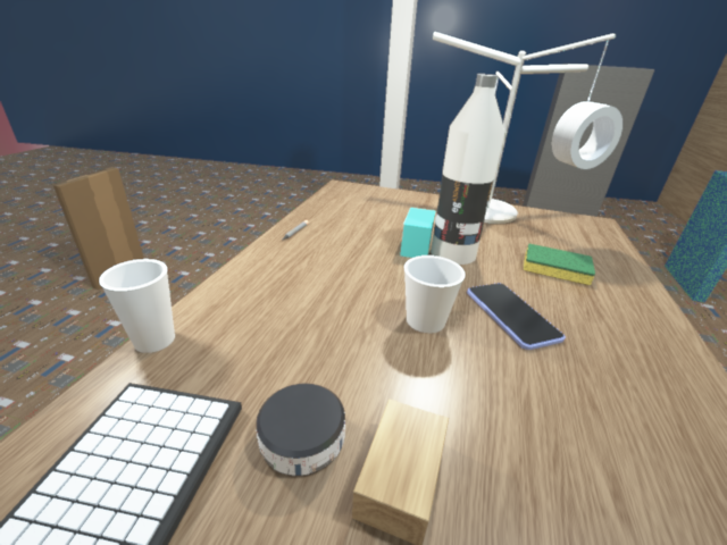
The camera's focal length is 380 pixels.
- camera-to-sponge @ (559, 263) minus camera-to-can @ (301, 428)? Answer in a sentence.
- The front-to-back separation from the can @ (301, 428) back to the sponge @ (559, 263) is 0.322 m.
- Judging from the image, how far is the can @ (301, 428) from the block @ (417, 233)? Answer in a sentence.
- The 3D distance between the can @ (301, 428) and the block @ (417, 233) comes to 0.432 m.
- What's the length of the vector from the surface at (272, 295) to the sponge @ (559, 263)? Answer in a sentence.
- The Euclidean distance from the surface at (272, 295) to the sponge @ (559, 263) measures 0.501 m.
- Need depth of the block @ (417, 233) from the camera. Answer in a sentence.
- The camera sees the block @ (417, 233) at a depth of 0.689 m.
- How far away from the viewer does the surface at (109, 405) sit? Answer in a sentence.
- The range from the camera to the surface at (109, 405) is 0.385 m.
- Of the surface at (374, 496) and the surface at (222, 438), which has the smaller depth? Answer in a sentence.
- From the camera's viewpoint, the closer of the surface at (374, 496) and the surface at (222, 438) is the surface at (374, 496).
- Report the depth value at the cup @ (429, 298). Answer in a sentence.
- The cup @ (429, 298) sits 0.489 m from the camera.
